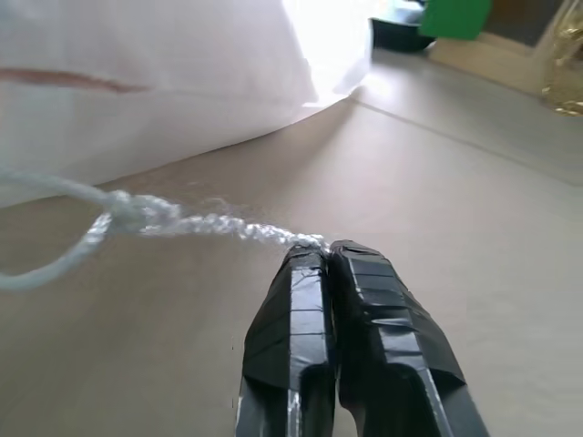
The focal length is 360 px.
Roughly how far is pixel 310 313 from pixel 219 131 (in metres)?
0.13

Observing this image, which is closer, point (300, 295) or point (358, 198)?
point (300, 295)

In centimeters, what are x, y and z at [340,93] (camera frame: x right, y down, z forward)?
(3.5, -8.3, 23.6)

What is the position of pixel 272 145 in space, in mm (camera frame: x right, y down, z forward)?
(-8, -40, 197)

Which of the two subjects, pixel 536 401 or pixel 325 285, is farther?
pixel 536 401

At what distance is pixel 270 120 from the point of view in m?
0.19

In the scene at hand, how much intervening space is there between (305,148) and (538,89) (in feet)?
0.77

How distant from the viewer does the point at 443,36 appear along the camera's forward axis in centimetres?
30.4

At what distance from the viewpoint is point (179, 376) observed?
10.1cm

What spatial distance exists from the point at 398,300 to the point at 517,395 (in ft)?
0.30

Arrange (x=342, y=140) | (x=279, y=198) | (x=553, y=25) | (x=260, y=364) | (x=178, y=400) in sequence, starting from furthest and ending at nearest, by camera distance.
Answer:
1. (x=553, y=25)
2. (x=342, y=140)
3. (x=279, y=198)
4. (x=178, y=400)
5. (x=260, y=364)

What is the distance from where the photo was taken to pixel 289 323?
60 mm

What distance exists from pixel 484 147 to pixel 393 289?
21.2 cm

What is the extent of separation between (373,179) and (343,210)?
3.3 centimetres

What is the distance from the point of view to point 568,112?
297mm

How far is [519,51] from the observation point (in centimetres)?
29.1

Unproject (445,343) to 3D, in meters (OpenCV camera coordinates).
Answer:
(0.028, 0.022, 0.062)

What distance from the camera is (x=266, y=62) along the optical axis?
0.15 m

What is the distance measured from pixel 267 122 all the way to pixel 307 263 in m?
0.13

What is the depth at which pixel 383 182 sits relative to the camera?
0.19 meters

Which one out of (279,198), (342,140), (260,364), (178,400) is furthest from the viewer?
(342,140)

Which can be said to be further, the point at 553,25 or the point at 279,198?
the point at 553,25

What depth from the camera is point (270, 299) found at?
7.1 cm
